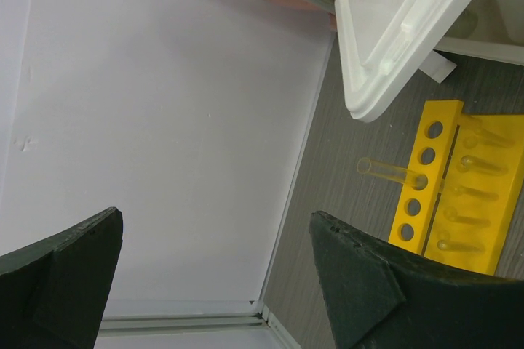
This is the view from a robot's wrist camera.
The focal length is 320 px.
> After a quarter turn to the left, which edge would the white lid at <393, 30> be closer to, the bottom or top?
top
> Panning which way, right or left, would be a mistake if you want the white lid at <393, 30> centred in the shot?
left
